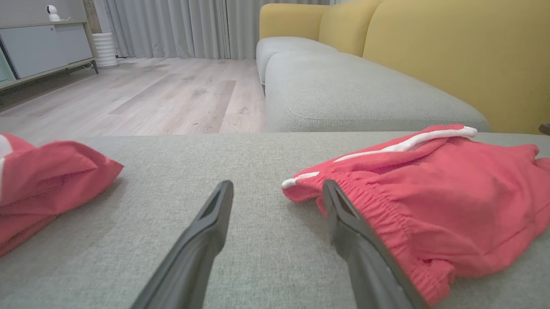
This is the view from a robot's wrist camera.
Input: What's the range from the camera to the surface at x=196, y=288 in inches? Tell me briefly.
Output: 2.4 inches or so.
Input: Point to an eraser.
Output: I can't answer that: there isn't an eraser in the photo.
